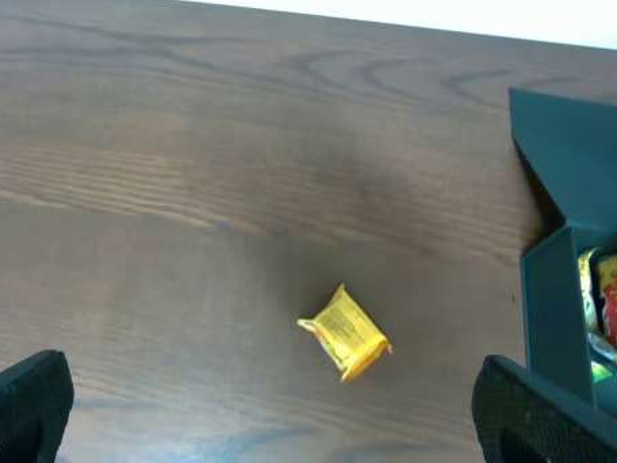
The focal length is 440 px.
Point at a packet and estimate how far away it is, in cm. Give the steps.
Position in the image: (343, 328)
Opposite edges: (325, 309), (368, 365)
Apparent size = √((368 - 325)² + (365 - 309)²) = 71 px
Real size ≈ 6.2 cm
Depth = focal length × real size / apparent size = 440 × 6.2 / 71 = 38.4 cm
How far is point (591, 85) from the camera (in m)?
0.57
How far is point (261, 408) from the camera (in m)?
0.40
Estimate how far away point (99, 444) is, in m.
0.38
